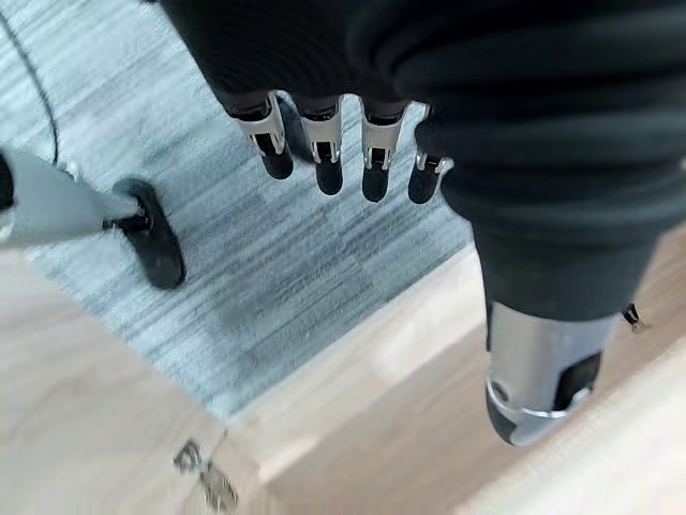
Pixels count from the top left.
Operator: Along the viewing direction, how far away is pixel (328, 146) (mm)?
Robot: It's 159 mm away.
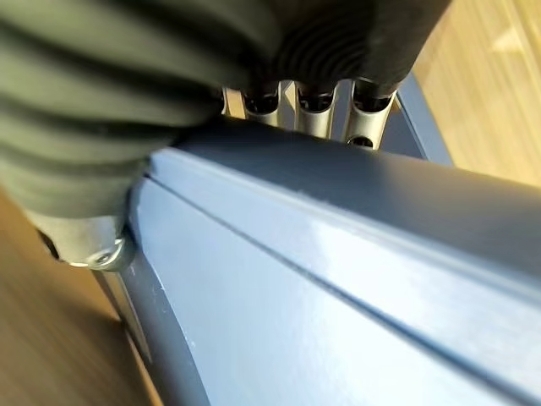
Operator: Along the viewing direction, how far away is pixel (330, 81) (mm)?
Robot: It's 83 mm away.
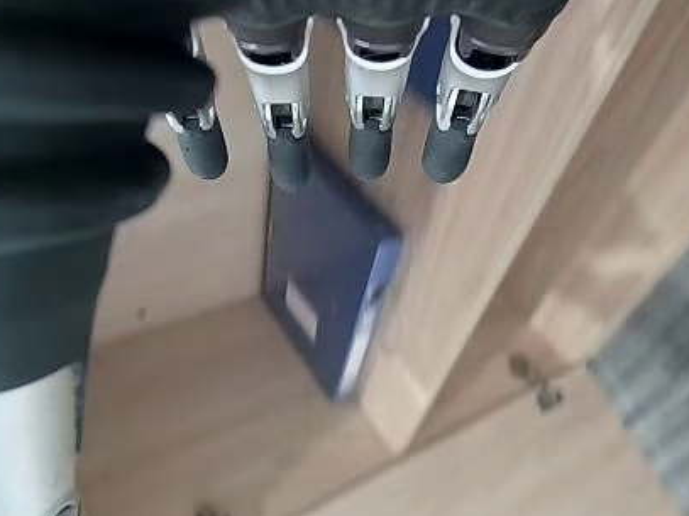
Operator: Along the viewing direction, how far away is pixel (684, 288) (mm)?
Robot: It's 794 mm away.
